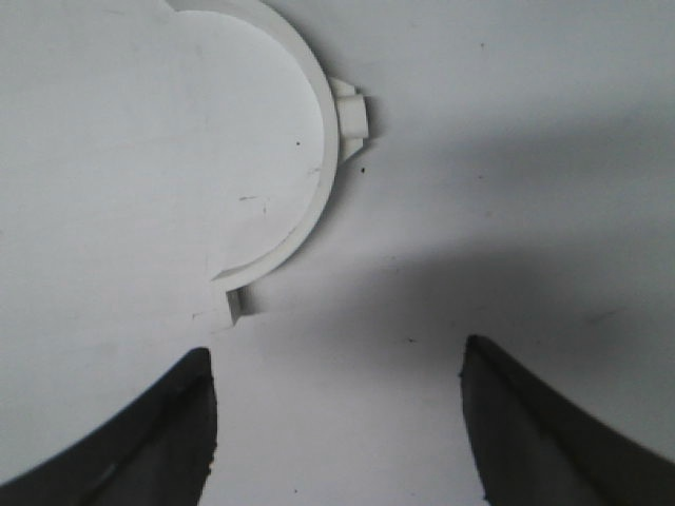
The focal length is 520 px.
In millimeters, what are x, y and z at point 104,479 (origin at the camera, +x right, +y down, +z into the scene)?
(-29, 31, 67)

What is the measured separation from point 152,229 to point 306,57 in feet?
0.329

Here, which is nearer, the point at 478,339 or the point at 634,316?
the point at 478,339

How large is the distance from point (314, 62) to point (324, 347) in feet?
0.403

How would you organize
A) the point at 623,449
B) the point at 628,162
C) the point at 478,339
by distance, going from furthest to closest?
the point at 628,162 → the point at 478,339 → the point at 623,449

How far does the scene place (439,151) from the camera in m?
0.227

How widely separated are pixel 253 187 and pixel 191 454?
14.9 centimetres

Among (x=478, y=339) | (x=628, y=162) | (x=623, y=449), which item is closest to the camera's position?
(x=623, y=449)

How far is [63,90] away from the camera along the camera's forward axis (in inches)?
8.93

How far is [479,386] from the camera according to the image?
0.104 meters

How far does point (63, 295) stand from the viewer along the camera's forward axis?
0.770 ft

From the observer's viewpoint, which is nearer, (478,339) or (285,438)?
(478,339)

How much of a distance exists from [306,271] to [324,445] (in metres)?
0.081

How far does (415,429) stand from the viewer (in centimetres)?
23.8

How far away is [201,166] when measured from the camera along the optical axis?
229 millimetres

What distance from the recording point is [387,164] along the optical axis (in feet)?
0.748

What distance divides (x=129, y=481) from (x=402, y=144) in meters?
0.183

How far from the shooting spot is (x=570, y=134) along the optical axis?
225mm

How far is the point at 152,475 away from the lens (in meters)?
0.078

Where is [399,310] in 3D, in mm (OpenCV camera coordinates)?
(29, 31, 233)

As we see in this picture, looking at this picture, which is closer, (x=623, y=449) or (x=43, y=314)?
(x=623, y=449)

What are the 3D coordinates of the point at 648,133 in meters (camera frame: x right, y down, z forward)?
(0.135, -0.046, 0.225)

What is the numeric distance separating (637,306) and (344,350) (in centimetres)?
13.1
